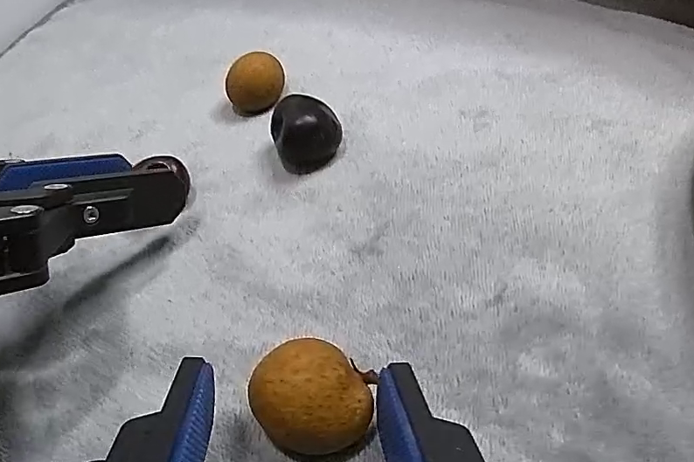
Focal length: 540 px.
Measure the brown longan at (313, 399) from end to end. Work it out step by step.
Real size ≈ 2.7 cm
Edges: (277, 447), (347, 356)
Apparent size = sqrt((347 - 277)^2 + (447 - 356)^2) = 115 px
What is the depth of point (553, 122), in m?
0.183
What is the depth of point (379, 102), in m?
0.212
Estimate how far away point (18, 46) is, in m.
0.364
